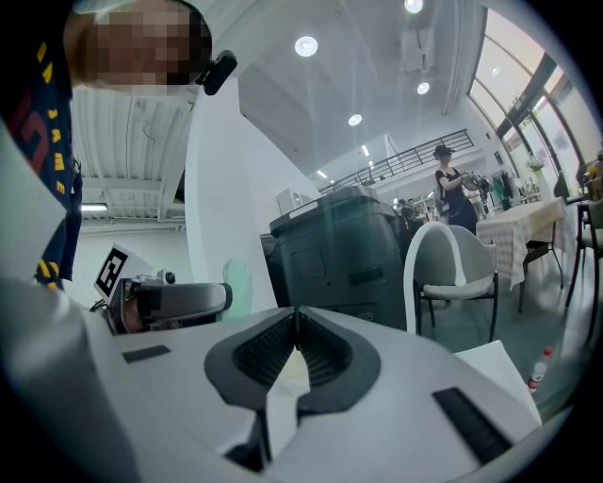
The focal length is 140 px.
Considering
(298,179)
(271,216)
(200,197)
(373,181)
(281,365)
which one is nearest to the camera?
(281,365)

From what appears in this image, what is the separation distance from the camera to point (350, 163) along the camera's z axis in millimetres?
5096

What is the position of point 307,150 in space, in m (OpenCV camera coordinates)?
(0.222, -3.046, 4.474)

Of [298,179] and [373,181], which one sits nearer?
[298,179]

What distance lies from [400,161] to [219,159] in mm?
5979

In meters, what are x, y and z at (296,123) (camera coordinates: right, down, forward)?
(-0.152, -3.605, 3.741)

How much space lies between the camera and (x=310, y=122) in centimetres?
379.5

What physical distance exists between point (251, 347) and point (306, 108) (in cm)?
526.6

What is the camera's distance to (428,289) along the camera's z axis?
0.65 metres

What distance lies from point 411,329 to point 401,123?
672.8 centimetres

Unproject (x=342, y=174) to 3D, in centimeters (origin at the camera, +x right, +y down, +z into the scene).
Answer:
(167.1, -260.9, 536.5)

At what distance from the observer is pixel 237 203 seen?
1.750ft

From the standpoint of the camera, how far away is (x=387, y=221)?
1.675 feet

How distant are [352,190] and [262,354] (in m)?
0.49

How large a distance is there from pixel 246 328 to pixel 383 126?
6449 millimetres

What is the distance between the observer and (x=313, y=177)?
17.105ft

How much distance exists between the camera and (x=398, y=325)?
416 mm

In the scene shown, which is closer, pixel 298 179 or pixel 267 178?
pixel 267 178

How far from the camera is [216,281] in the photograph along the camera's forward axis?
393mm

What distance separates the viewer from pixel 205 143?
46.1 centimetres

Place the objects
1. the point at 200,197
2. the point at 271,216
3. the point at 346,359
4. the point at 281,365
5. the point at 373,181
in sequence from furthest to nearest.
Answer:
the point at 373,181, the point at 271,216, the point at 200,197, the point at 281,365, the point at 346,359

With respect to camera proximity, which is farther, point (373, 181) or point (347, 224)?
point (373, 181)

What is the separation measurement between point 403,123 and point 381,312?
6630 millimetres
